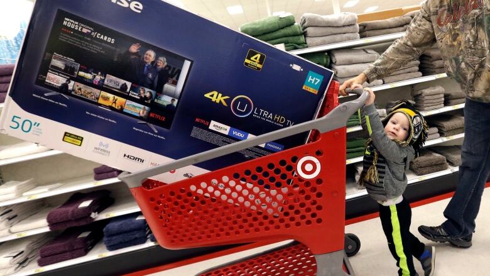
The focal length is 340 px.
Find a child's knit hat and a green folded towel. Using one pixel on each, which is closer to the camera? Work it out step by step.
Child's knit hat: at (414, 124), depth ≈ 133.1 cm
Green folded towel: at (267, 24), depth ≈ 207.6 cm
Depths: 133.1 < 207.6
Answer: child's knit hat
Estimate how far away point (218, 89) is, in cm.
106.9
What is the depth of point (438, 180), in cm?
222.6
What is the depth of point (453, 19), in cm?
133.7
